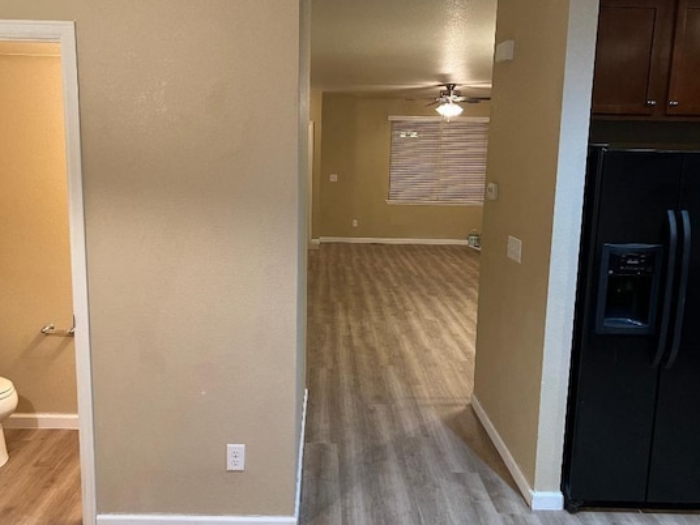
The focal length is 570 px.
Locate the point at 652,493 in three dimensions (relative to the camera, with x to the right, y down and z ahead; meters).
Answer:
(1.35, 1.03, 2.64)

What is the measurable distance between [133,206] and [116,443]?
38.2 inches

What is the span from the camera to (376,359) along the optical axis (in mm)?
4551

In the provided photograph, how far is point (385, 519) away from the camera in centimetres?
256

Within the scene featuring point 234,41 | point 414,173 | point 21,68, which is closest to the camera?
point 234,41

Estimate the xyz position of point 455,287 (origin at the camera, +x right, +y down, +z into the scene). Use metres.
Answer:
(1.29, 0.31, 7.08)

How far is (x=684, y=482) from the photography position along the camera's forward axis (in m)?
2.64

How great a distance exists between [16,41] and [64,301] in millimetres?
1548

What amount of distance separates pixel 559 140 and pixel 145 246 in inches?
68.5

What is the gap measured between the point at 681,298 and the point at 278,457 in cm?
180

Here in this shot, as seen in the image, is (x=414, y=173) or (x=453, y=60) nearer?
(x=453, y=60)

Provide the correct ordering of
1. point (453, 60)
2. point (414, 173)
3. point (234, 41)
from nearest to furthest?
1. point (234, 41)
2. point (453, 60)
3. point (414, 173)

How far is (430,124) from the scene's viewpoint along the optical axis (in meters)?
10.0

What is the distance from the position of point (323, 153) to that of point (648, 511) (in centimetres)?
811

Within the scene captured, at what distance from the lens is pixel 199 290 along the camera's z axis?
2.24m

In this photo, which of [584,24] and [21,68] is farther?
[21,68]

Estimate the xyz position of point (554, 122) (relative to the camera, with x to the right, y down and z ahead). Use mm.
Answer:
(871, -600, 2449)

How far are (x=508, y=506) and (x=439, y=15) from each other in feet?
9.80

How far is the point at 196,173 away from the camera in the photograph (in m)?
2.15

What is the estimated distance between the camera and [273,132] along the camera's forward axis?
2126 millimetres

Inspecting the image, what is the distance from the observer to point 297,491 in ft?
8.24

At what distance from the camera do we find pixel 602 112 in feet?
8.66

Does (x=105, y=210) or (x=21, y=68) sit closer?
(x=105, y=210)
